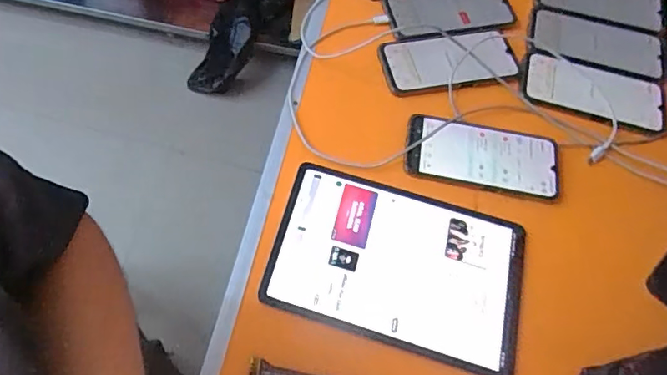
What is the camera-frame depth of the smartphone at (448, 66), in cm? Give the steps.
Edges: (383, 70), (512, 52)
Actual size across the view ≈ 16.4 cm
Apparent size = √((512 - 383)² + (70 - 52)²) = 130 px
Focal length ≈ 520 px
Depth = focal length · actual size / apparent size = 520 · 16.4 / 130 = 65.6 cm
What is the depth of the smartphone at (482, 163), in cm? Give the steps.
Edges: (407, 143), (558, 172)
Actual size across the view ≈ 17.6 cm
Apparent size = √((558 - 407)² + (172 - 143)²) = 154 px
Depth = focal length · actual size / apparent size = 520 · 17.6 / 154 = 59.4 cm
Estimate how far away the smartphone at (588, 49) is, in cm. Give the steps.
Edges: (531, 29), (662, 60)
Actual size across the view ≈ 17.6 cm
Apparent size = √((662 - 531)² + (60 - 29)²) = 135 px
Depth = focal length · actual size / apparent size = 520 · 17.6 / 135 = 67.8 cm
